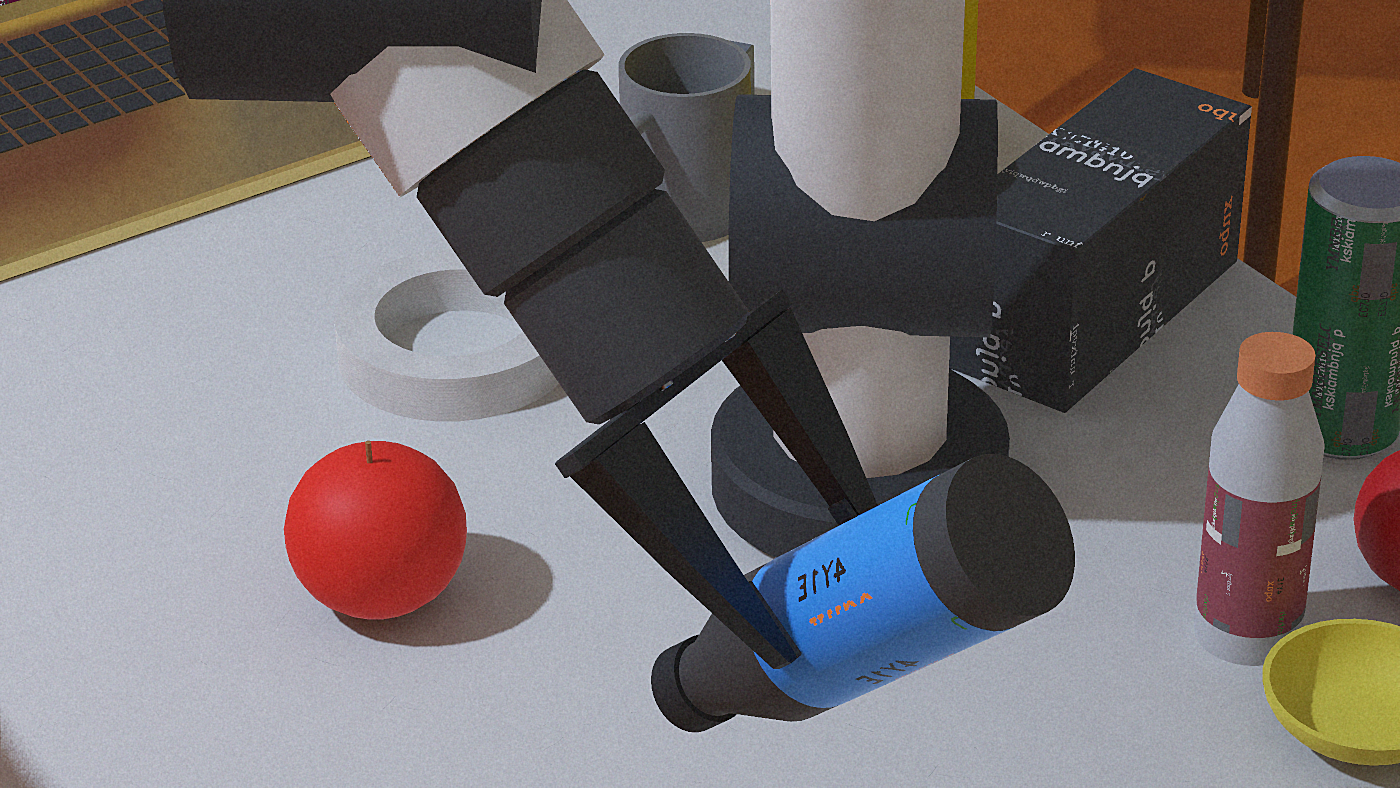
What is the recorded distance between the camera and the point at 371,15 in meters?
0.955

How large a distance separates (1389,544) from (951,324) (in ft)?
0.679

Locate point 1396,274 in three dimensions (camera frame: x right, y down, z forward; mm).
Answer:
(305, -52, 1415)

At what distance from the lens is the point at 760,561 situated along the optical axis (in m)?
1.418

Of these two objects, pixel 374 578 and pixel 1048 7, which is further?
pixel 1048 7

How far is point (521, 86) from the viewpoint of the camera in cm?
96.6

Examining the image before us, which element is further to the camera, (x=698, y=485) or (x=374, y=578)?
(x=698, y=485)

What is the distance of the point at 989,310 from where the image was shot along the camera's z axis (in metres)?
1.344

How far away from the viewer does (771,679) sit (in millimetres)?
1009

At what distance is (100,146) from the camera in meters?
1.701

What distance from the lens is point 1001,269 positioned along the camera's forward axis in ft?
4.884

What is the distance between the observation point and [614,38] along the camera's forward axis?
1817mm

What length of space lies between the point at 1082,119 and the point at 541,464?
314 millimetres

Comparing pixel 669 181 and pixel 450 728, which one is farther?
pixel 669 181

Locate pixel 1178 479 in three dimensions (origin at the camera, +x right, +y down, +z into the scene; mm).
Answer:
(217, 39, 1464)

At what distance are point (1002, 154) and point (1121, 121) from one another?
0.159m

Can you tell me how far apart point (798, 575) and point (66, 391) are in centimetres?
63.5
